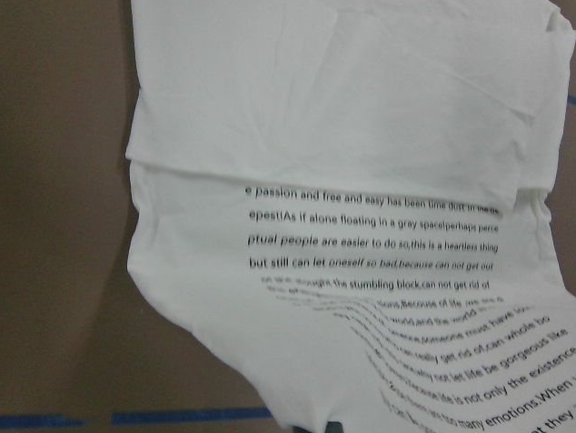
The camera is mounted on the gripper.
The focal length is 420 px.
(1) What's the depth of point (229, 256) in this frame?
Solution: 366 millimeters
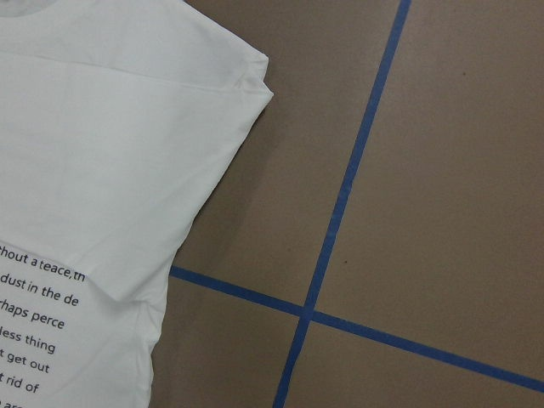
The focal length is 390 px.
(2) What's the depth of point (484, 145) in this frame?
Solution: 375 millimeters
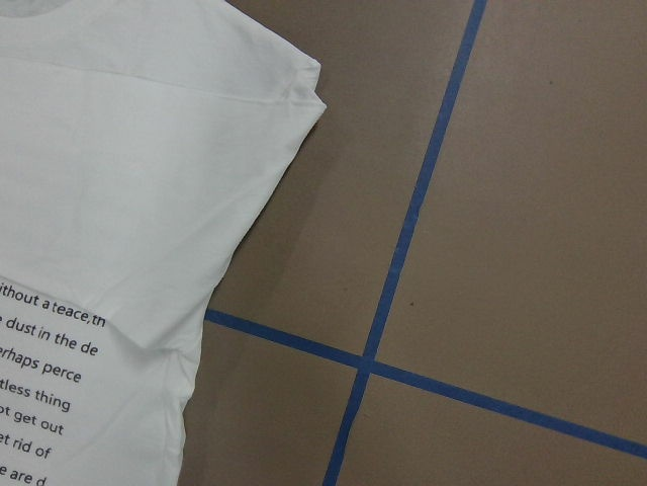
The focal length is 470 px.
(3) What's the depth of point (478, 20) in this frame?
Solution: 389 millimeters
